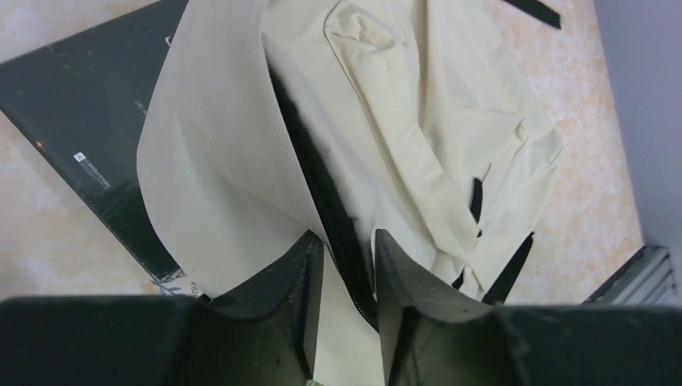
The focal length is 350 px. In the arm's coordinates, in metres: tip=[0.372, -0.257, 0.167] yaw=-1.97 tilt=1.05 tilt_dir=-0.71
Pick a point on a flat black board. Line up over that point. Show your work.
Flat black board: pixel (76, 112)
Where the gripper would land: (259, 232)
Offset right in the image ~ -0.119 m
Offset up in the image ~ 0.070 m
Image right, in the arm's axes = (cos(yaw), sin(yaw)) = (cos(-1.97), sin(-1.97)) = (-0.389, -0.921)
Image up, in the arm's axes = (-sin(yaw), cos(yaw)) = (0.921, -0.389)
Move = offset right * image right + offset up * image up = -0.119 * (-0.389, -0.921) + 0.070 * (0.921, -0.389) = (0.111, 0.082) m
Target = tip + move = (0.372, -0.257) + (0.111, 0.082) = (0.483, -0.175) m
Length of the move = sqrt(0.111**2 + 0.082**2) = 0.138 m
Lined up before moving (within 0.02 m)? 0.138 >= 0.02, so no
